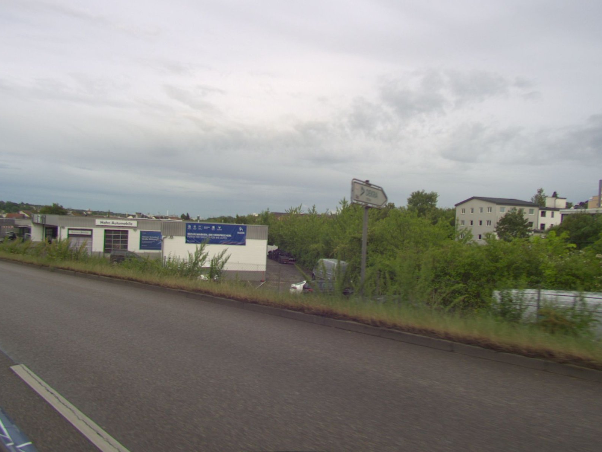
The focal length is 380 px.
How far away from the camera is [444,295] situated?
20497 millimetres

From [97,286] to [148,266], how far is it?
77.6 inches

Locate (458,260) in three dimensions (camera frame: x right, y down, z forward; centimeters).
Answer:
(847, 182, 2047)

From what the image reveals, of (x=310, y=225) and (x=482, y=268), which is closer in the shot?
(x=482, y=268)

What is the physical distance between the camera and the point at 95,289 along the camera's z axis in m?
10.1

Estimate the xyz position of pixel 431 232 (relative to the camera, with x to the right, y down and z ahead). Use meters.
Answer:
(11.06, 0.58, 32.15)

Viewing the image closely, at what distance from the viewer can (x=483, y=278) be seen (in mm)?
18563

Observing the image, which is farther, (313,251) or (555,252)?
(313,251)

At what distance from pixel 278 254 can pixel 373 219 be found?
2556cm

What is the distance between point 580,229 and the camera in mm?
51337

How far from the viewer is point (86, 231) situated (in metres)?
50.1

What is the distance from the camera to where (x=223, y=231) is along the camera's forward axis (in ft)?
123

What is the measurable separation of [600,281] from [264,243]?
95.1 ft

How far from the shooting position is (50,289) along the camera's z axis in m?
10.1

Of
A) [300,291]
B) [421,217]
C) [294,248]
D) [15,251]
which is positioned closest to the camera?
[15,251]

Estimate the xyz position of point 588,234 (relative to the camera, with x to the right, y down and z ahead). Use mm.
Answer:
(37535, 1094, 50033)

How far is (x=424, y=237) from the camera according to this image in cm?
3368

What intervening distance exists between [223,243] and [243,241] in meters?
2.10

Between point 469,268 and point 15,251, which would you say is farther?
point 15,251

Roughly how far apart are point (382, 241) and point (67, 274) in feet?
75.1

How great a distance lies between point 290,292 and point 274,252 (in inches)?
1237

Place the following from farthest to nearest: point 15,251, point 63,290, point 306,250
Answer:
point 306,250 → point 15,251 → point 63,290

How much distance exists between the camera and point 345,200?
1697 inches
